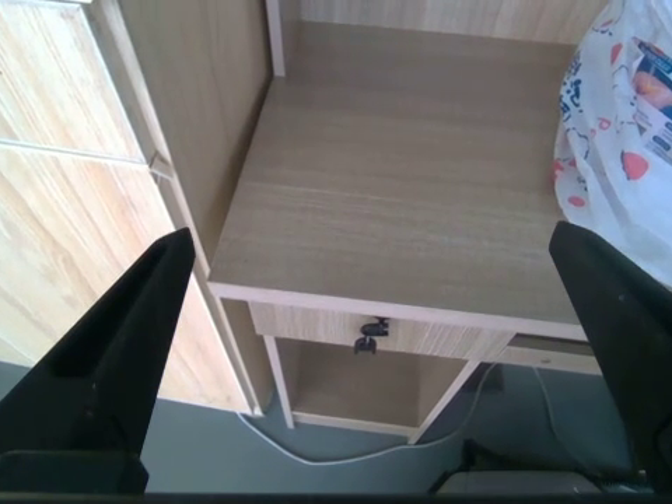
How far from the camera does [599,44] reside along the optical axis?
50.5 centimetres

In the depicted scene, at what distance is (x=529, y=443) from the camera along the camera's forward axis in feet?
3.387

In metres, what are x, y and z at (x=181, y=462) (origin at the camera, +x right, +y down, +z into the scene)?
(-0.336, 0.459, 0.997)

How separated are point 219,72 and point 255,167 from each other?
0.108 meters

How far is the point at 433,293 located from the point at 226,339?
34.6 cm

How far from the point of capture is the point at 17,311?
696 millimetres

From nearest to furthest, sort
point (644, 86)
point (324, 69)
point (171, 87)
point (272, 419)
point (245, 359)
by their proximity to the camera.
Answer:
point (171, 87) < point (644, 86) < point (324, 69) < point (245, 359) < point (272, 419)

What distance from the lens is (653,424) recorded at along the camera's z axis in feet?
0.296

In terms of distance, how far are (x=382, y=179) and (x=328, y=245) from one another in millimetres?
110

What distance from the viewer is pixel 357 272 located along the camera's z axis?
44.9 cm

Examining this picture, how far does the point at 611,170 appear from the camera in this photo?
44.7 cm

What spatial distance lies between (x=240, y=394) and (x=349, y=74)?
59.5 cm

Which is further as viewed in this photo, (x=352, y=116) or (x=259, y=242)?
(x=352, y=116)

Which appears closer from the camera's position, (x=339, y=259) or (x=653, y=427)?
(x=653, y=427)

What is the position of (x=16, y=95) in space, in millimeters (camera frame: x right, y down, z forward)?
(-230, -112, 331)

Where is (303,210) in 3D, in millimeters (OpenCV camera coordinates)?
(-34, -43, 489)

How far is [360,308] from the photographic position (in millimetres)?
440

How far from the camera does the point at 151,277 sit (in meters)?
0.108

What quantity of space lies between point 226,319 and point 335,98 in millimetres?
321

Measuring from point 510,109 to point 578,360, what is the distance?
1.046 feet

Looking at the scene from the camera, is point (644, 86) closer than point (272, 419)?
Yes

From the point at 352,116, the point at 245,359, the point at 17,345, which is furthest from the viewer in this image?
the point at 17,345

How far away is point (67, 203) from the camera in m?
0.430
